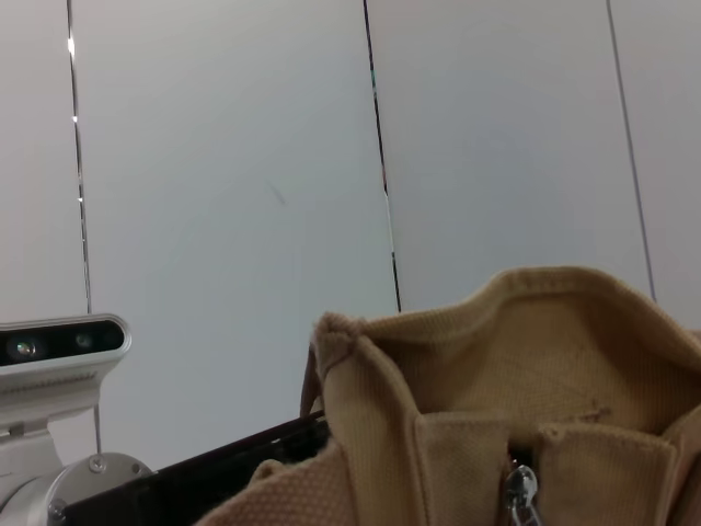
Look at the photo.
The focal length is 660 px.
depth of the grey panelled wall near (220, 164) About 83.0 centimetres.
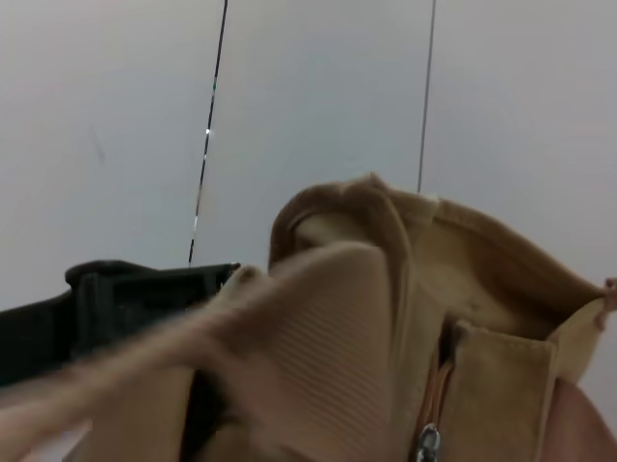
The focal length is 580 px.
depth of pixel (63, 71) About 75.8 centimetres.
